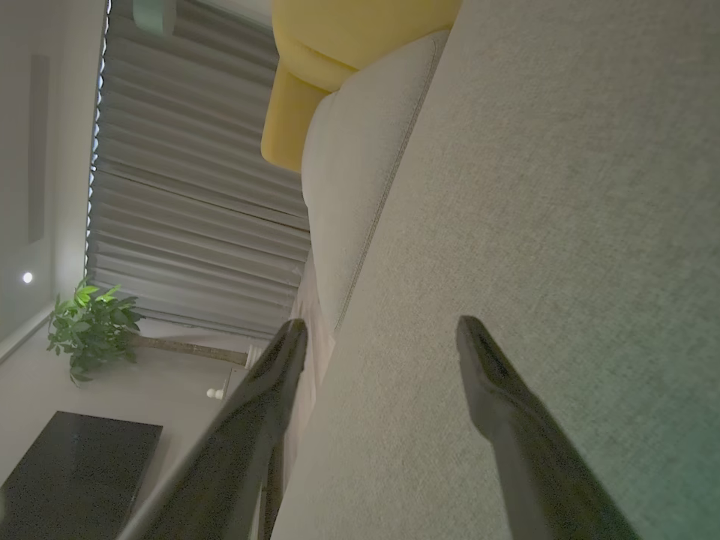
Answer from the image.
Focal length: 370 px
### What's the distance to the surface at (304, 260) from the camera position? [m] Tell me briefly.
Approximately 3.87 metres.

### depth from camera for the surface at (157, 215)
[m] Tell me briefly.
Roughly 3.56 metres.

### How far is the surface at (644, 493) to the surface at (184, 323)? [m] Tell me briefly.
Roughly 4.36 metres in a straight line.

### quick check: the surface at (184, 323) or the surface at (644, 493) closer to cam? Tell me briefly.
The surface at (644, 493) is closer to the camera.

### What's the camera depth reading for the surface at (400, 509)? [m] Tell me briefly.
Looks like 0.20 metres.

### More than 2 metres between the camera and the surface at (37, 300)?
yes

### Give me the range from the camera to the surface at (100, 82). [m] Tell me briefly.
3.13 metres.

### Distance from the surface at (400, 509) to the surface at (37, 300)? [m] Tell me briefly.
Straight line: 4.39 metres.

